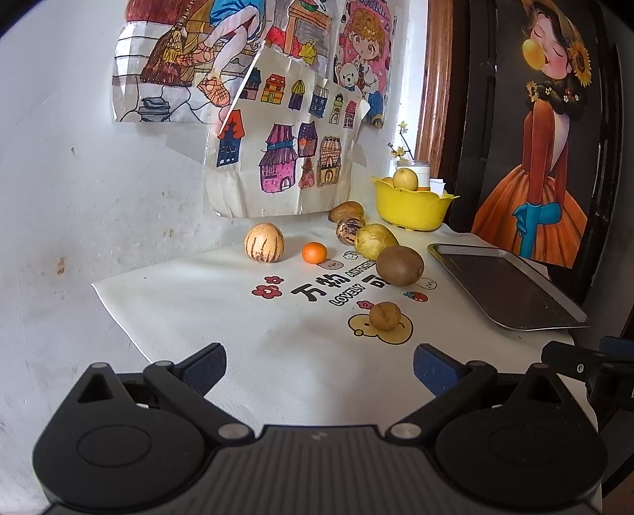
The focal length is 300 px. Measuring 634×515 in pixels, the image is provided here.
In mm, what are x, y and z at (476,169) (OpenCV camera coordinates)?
(538, -359, 854)

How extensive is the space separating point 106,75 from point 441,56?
30.74 inches

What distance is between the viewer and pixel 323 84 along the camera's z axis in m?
0.445

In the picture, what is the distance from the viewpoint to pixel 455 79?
692mm

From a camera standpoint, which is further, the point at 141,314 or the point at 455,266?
the point at 455,266

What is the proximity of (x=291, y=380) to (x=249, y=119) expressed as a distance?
1.119 feet

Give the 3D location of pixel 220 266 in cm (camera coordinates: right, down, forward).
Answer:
(-12.2, -1.1, 35.0)

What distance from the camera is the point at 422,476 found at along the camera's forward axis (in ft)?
0.139

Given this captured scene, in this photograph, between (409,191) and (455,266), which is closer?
(455,266)

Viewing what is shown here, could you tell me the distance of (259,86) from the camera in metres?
0.345

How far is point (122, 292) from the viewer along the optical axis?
253 mm

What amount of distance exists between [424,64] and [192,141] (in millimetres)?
684

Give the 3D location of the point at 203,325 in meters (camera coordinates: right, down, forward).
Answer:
(-0.101, 0.044, 0.240)

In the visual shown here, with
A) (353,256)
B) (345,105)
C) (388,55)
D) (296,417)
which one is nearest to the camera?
(296,417)

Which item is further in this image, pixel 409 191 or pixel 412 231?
pixel 412 231

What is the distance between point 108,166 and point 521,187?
1.158m

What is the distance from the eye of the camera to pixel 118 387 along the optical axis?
6.7 centimetres

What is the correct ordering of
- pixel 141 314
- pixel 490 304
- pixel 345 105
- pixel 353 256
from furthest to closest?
pixel 345 105 → pixel 353 256 → pixel 490 304 → pixel 141 314

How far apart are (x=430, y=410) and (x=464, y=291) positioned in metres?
0.361

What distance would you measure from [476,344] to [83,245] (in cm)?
42.6

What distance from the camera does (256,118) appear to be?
36.8 cm

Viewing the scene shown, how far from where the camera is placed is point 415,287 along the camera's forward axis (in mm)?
371

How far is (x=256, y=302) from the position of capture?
0.287 m
